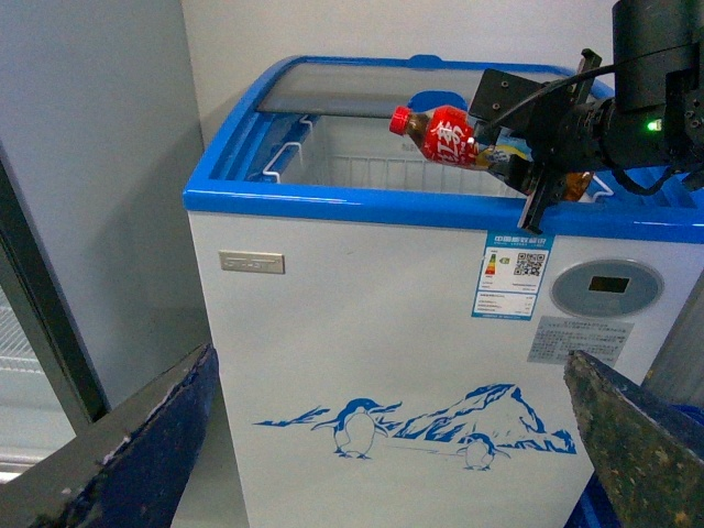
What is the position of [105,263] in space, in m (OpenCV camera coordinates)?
(-0.381, -0.010, 0.673)

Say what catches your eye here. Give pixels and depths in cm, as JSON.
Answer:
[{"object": "grey cabinet", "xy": [87, 220], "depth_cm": 62.3}, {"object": "drink", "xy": [446, 134], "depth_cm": 36.9}]

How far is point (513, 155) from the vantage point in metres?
0.37

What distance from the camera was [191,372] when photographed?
86 mm

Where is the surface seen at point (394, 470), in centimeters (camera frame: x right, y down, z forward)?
(6.1, 28.8, 62.8)

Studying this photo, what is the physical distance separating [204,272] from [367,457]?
0.35 metres

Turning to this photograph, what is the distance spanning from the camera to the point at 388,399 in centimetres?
54.9

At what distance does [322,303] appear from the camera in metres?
0.48

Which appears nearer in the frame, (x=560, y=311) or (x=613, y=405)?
(x=613, y=405)

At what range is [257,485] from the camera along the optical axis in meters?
0.68

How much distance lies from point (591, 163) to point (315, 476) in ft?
1.83

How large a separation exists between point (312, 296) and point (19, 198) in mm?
362

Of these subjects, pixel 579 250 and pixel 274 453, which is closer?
pixel 579 250

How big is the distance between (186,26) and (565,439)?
976mm

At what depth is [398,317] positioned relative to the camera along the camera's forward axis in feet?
1.58

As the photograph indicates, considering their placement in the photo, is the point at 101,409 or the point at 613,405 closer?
the point at 613,405

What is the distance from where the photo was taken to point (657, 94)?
27.6 centimetres

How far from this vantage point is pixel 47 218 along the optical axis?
55.0 cm
